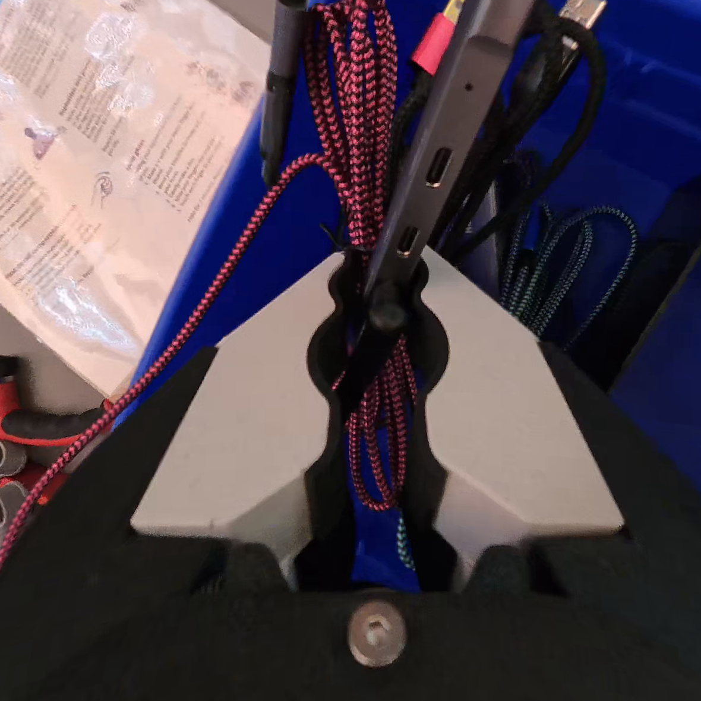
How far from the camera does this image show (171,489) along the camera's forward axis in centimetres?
7.2

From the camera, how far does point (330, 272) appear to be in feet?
0.379

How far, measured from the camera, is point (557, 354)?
0.296 feet

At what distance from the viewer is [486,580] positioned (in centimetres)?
5.9

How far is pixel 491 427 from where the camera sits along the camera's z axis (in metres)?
0.077

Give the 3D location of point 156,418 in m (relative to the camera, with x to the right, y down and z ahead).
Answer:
(-0.031, 0.010, 0.083)

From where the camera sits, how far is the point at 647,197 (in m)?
0.202

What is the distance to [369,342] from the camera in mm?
110

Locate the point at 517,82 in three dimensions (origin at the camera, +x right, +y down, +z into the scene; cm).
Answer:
(3.7, -5.9, 9.6)

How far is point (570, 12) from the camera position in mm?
103

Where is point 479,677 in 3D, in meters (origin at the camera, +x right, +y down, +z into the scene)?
(0.013, 0.031, 0.049)

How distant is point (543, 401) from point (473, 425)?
1.4cm

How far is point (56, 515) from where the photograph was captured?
0.070 metres

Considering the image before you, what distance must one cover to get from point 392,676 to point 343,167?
100 mm
